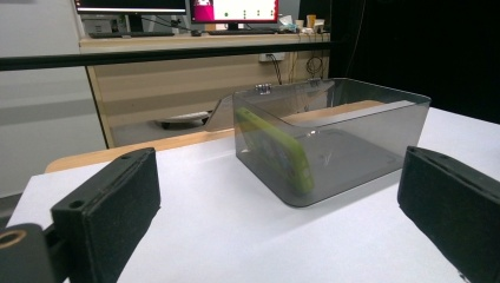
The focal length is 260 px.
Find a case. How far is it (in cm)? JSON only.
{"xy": [277, 151], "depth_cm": 28.0}
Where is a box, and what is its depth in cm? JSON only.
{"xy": [360, 136], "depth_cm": 28.3}
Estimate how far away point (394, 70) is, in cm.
150.8
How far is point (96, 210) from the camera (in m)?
0.058
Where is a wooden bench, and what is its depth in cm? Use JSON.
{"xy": [177, 71], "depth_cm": 137.1}
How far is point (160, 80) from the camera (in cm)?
135.9
